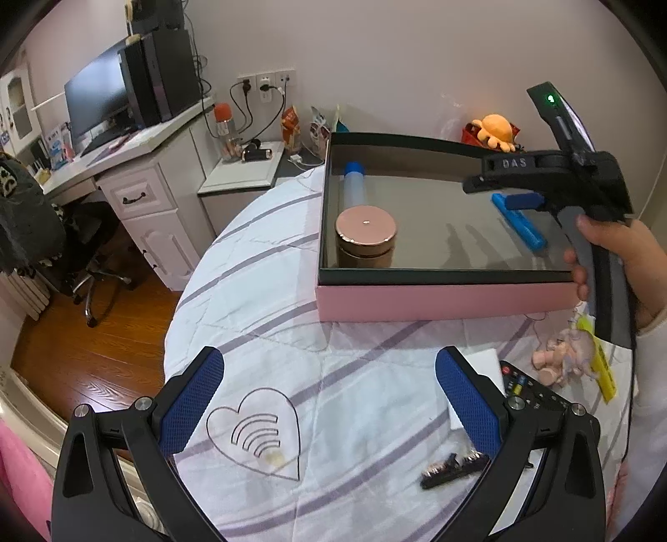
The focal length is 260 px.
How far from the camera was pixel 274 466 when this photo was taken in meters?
0.12

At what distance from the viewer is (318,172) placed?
33.4 centimetres

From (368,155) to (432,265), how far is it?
0.18 metres

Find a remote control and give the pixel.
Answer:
(538, 396)

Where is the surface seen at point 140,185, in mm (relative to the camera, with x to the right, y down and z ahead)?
(-594, -283, 620)

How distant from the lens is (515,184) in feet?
0.50

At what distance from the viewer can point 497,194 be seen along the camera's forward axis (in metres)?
0.28

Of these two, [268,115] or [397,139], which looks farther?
[268,115]

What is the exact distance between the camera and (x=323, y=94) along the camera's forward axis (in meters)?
0.89

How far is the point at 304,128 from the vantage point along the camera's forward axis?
100.9 cm

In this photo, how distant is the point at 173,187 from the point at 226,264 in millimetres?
665

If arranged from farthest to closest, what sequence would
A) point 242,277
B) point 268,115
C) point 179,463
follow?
point 268,115 → point 242,277 → point 179,463

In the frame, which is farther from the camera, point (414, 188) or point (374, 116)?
point (374, 116)

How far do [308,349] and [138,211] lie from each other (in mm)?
869

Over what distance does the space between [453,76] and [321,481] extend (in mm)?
1284

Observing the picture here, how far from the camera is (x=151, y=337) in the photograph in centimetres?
93.5

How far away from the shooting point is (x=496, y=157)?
0.15 metres

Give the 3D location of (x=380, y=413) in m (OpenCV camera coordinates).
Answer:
(0.034, 0.090, 0.148)
